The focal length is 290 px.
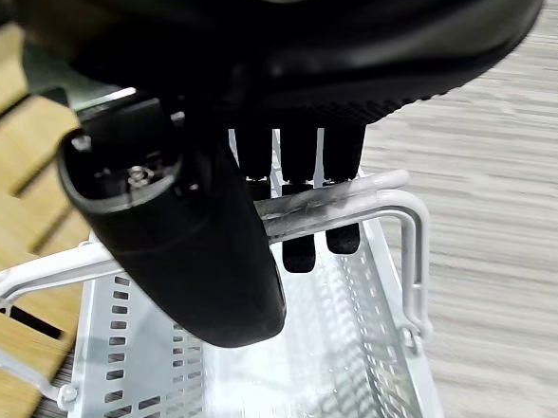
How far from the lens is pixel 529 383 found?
0.515 meters

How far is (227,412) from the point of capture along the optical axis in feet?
1.093

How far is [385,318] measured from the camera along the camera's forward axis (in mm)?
215

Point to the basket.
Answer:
(116, 348)

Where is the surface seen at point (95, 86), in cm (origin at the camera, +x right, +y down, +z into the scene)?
(-3.2, -2.1, 5.0)

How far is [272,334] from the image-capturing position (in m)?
0.097

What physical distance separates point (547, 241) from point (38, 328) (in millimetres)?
1107

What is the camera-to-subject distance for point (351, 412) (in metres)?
0.322

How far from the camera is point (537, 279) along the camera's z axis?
0.652 m

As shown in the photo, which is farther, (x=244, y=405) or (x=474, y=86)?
(x=474, y=86)

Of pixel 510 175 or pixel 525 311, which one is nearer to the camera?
pixel 525 311

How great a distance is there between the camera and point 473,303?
618 millimetres

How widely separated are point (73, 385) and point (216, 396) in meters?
0.185

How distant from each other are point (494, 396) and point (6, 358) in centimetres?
69.8

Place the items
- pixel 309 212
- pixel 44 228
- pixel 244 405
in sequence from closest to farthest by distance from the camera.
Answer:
pixel 309 212, pixel 244 405, pixel 44 228

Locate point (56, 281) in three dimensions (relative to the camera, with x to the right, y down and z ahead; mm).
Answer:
(-103, 34, 130)

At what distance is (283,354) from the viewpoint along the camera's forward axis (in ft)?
1.207

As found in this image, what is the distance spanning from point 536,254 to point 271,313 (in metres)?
0.876
